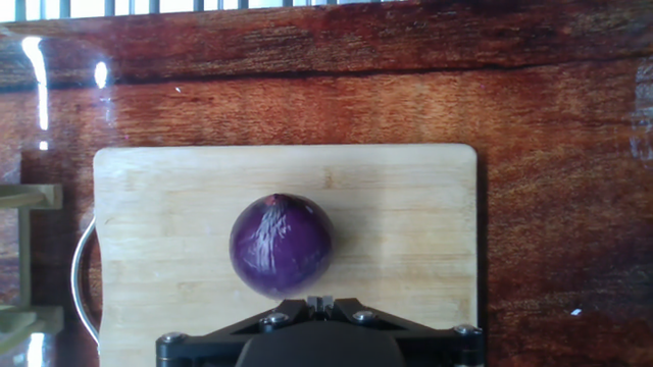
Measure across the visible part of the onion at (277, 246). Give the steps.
Actual size ≈ 7.9 cm
Opposite edges: (230, 246), (332, 246)
Size in the image = 332 - 230 = 102 px
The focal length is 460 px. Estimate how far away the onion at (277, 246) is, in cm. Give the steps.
Depth = focal length × actual size / size in the image = 460 × 7.9 / 102 = 35.6 cm
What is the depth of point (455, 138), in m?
0.42
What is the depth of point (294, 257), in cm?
34.0
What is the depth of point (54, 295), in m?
0.42
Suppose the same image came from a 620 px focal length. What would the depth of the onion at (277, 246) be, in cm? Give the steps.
Depth = focal length × actual size / size in the image = 620 × 7.9 / 102 = 48.0 cm
